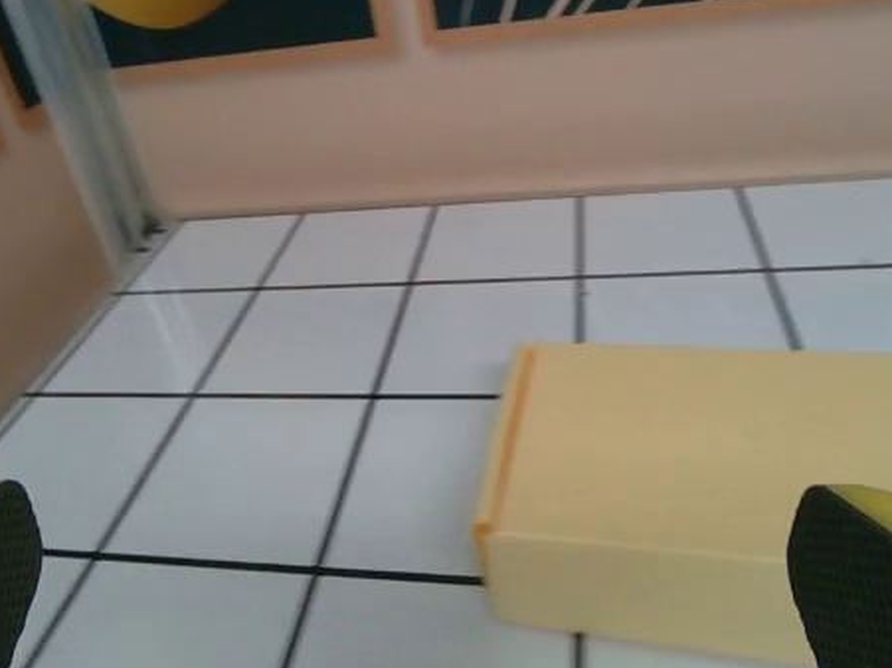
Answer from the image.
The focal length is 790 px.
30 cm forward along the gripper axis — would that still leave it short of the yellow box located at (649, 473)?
no
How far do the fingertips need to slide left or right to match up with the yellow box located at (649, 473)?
8.1 cm to the right
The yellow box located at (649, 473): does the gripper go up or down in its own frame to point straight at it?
down
